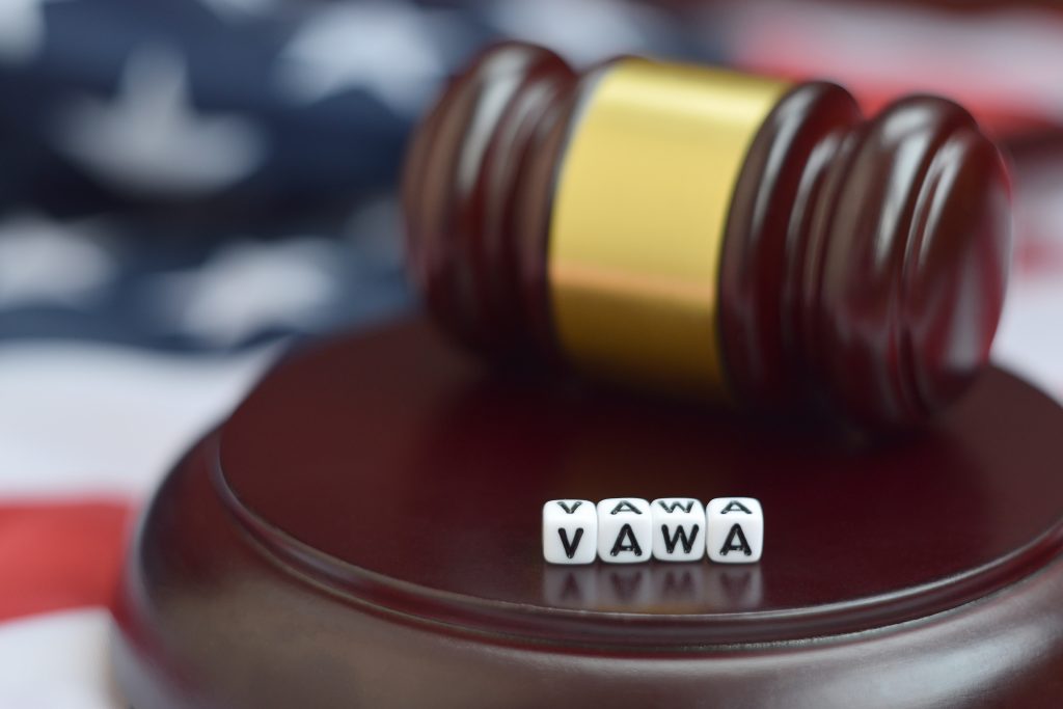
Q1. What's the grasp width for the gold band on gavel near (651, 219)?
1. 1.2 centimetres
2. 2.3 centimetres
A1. 2.

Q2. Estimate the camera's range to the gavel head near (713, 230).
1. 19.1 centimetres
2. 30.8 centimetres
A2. 2.

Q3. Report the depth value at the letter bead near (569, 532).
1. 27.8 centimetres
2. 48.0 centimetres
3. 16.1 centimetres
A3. 1.

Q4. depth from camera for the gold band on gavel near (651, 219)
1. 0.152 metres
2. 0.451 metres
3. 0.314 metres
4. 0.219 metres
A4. 3.

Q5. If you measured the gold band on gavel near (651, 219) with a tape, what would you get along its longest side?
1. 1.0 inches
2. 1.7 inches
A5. 2.

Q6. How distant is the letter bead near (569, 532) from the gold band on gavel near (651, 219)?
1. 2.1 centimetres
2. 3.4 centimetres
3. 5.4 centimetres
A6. 3.

